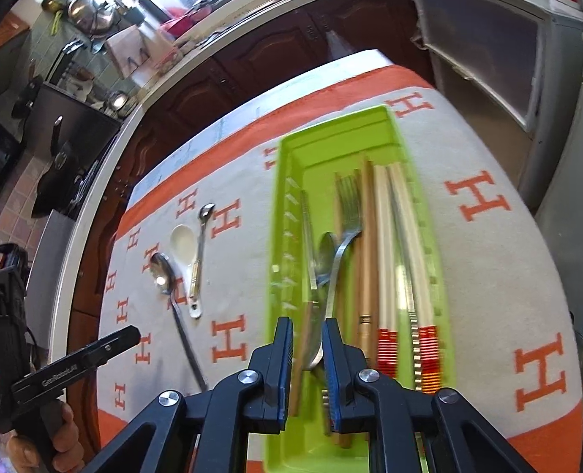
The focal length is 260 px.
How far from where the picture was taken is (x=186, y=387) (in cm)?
23.7

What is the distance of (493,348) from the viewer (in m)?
0.124

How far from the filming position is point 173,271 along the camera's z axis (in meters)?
0.333

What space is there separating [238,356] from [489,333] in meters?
0.215

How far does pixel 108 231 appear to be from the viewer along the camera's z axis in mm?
609

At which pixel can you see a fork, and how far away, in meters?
[346,223], 0.224 meters

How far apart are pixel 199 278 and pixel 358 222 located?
197 millimetres

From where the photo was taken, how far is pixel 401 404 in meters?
0.059

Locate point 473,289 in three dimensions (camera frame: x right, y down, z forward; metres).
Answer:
(0.131, 0.035, 0.151)

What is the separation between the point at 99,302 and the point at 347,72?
29.26 inches

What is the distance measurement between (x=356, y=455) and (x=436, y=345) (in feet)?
0.326

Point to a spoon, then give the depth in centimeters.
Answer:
(323,256), 21.3 centimeters

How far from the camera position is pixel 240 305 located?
0.249 metres

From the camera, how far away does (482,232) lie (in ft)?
0.539

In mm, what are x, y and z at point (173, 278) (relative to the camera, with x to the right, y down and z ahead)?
(-157, 52, 317)

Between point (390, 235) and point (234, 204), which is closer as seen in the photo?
point (390, 235)

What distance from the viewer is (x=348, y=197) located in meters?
0.238

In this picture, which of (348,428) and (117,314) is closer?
(348,428)

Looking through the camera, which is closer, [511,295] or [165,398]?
[165,398]
